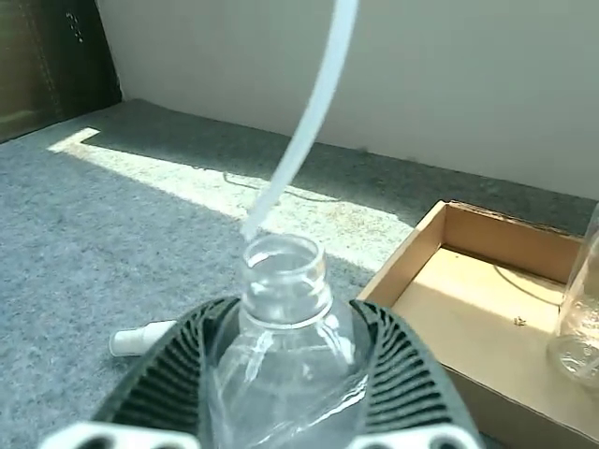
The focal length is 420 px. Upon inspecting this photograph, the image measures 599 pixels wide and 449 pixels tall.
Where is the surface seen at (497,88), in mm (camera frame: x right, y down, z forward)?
(179, -131, 405)

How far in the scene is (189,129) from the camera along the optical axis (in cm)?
59.8

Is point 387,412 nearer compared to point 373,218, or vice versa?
point 387,412

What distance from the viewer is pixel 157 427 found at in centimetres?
7.8

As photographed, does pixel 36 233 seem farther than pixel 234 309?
Yes

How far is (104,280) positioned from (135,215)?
95mm

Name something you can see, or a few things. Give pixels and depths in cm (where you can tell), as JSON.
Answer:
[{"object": "capped bottle", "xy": [580, 318], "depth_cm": 27.8}, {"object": "clear bottle", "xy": [285, 324]}]

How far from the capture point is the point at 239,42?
0.540m

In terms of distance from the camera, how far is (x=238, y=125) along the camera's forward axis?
0.604 metres

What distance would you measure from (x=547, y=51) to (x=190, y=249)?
0.357 metres

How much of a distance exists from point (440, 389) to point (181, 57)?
0.628 m

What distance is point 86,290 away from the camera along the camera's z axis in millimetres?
330

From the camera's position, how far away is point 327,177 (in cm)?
46.5

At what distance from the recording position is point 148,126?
0.616 meters

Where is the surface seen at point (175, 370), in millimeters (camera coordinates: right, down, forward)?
(-29, 31, 90)

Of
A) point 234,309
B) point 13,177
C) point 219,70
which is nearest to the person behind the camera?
point 234,309

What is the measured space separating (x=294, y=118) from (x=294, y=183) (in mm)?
135

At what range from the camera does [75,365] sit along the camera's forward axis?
271 millimetres
